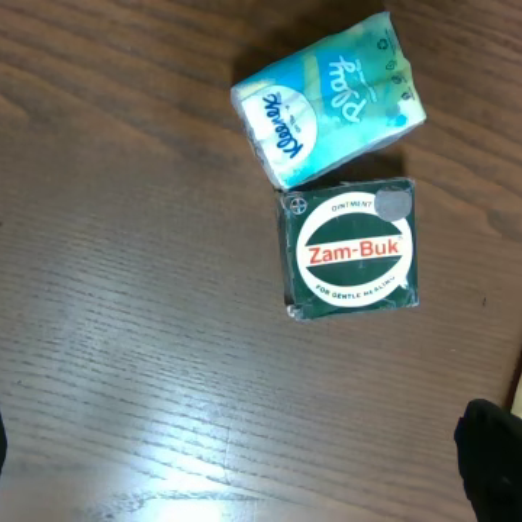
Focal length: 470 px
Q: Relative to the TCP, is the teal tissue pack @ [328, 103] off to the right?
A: Yes
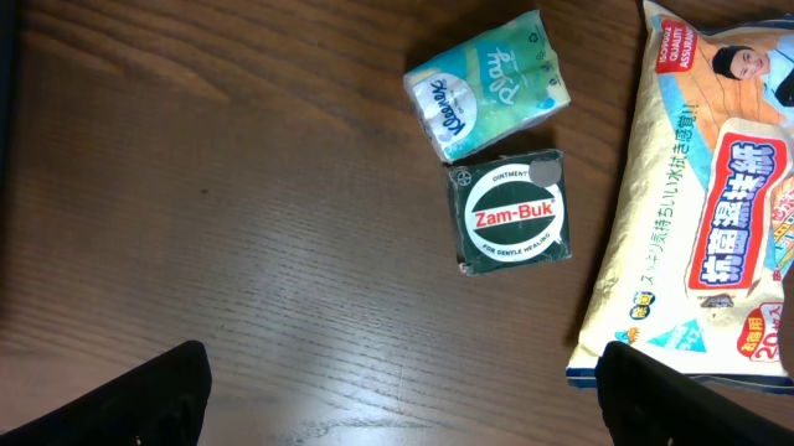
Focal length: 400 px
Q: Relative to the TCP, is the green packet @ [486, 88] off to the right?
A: Yes
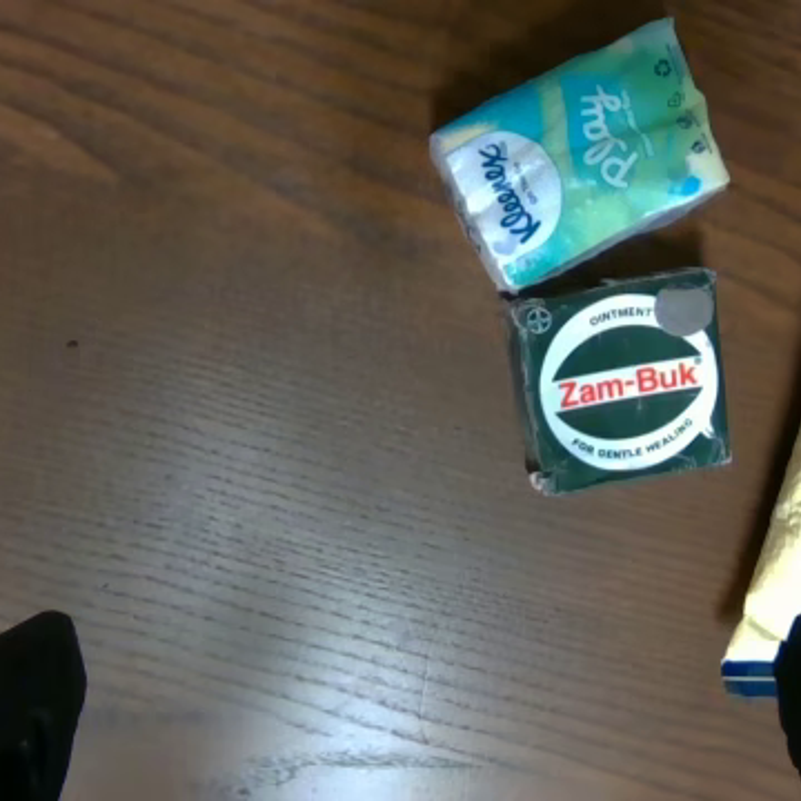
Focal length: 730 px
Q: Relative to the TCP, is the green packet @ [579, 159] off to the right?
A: Yes
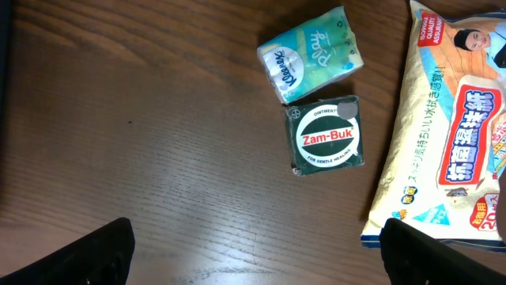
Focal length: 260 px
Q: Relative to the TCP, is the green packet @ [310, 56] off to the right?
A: Yes
